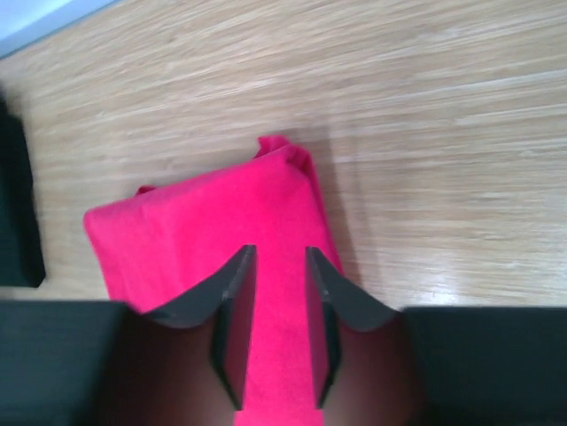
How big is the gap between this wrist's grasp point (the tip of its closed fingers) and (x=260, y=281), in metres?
0.102

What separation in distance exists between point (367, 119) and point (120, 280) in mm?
259

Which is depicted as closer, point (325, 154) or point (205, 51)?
point (325, 154)

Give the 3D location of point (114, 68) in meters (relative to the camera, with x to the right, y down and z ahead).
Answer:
(-0.174, -0.147, 0.351)

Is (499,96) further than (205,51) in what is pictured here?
No

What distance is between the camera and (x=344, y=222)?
24.4 centimetres

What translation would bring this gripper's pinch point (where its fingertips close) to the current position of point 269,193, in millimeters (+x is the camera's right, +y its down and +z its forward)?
(-7, -30, 77)

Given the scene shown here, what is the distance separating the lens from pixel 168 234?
267 millimetres

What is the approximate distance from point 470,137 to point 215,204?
16.7 cm

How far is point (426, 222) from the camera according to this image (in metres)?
0.216

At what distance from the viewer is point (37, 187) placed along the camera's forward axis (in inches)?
17.88

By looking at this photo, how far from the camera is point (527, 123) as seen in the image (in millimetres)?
185

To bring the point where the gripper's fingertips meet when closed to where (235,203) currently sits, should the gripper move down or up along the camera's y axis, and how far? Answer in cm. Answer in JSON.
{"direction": "up", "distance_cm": 2.4}

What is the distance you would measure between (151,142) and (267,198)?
16.9 centimetres

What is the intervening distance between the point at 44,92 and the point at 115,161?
15.8cm

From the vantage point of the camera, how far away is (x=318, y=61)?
0.241 metres

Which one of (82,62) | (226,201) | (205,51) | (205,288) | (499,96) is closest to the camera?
(205,288)

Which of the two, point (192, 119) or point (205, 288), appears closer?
point (205, 288)

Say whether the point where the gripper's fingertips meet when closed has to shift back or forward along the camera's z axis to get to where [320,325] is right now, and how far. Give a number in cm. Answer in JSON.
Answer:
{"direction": "back", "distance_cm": 6.7}

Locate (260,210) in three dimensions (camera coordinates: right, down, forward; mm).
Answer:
(-17, -1, 233)

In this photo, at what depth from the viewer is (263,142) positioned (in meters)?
0.259

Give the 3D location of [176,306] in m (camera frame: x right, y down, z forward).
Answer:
(-0.025, 0.022, 0.080)

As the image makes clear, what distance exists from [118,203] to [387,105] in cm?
23.6

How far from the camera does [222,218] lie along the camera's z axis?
0.246 meters

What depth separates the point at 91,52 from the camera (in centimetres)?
36.7

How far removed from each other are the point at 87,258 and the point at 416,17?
16.31 inches

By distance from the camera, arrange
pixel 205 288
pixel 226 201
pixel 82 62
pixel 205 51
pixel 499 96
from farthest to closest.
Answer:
pixel 82 62 → pixel 205 51 → pixel 226 201 → pixel 499 96 → pixel 205 288
